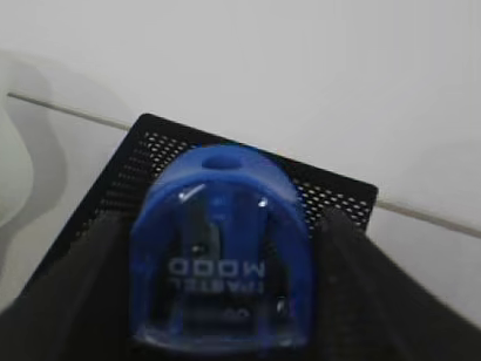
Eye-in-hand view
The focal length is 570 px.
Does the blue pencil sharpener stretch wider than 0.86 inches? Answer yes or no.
yes
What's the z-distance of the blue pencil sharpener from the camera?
The depth is 4.1 inches.
